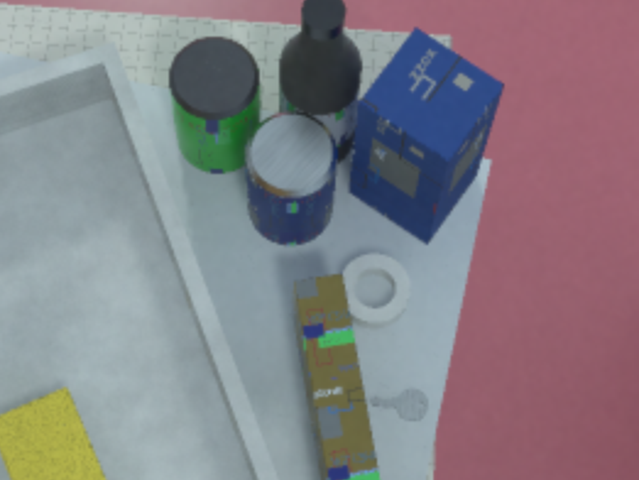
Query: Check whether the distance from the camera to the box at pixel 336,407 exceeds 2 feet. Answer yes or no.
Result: Yes.
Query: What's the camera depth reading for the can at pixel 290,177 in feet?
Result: 4.3
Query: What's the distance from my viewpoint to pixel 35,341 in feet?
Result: 4.5
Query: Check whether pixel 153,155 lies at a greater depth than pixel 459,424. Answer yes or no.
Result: No.
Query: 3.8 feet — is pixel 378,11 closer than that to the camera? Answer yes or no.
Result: No.
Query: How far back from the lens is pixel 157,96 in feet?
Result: 4.7
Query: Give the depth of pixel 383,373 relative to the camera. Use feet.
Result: 4.5
